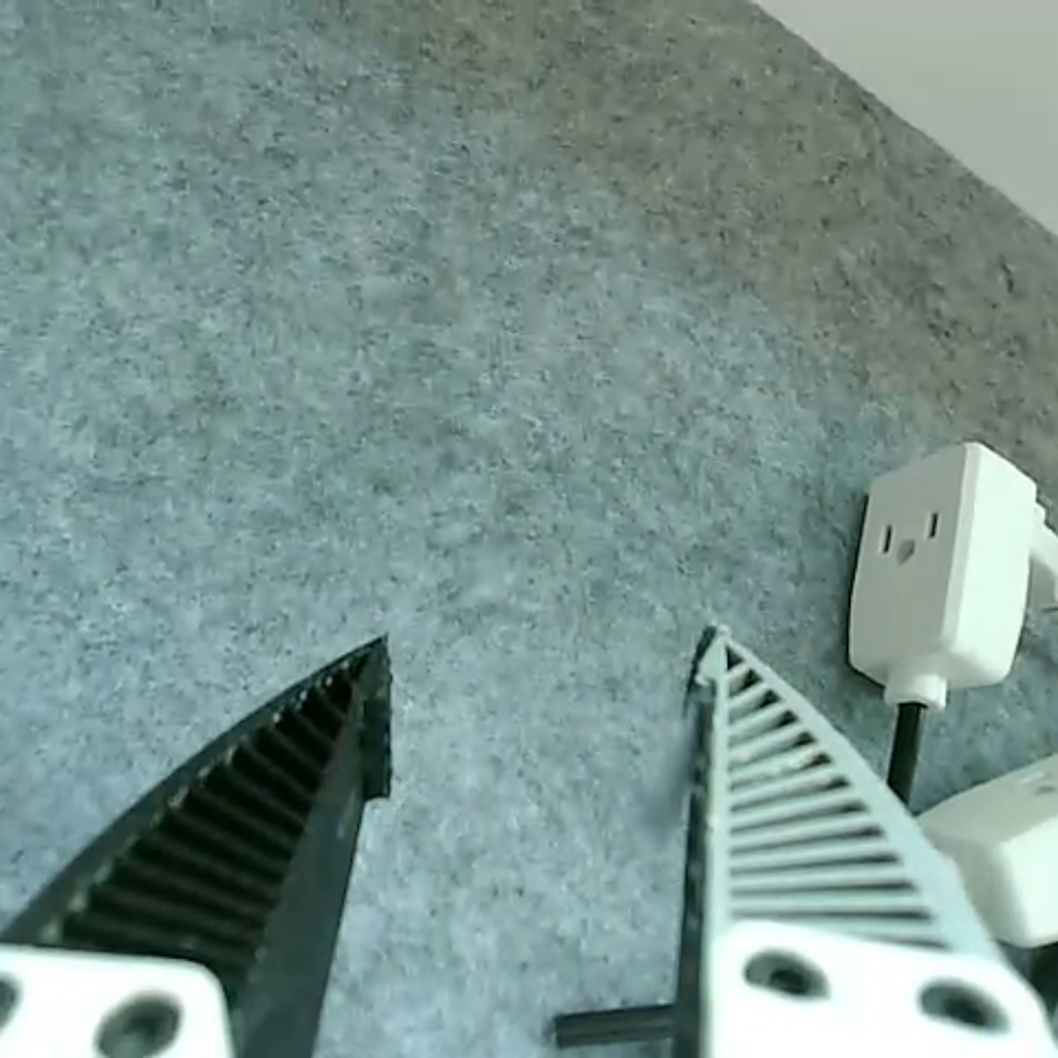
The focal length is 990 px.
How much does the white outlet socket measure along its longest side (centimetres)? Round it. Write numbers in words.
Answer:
six centimetres
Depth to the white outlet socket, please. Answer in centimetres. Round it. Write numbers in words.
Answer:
twenty-one centimetres
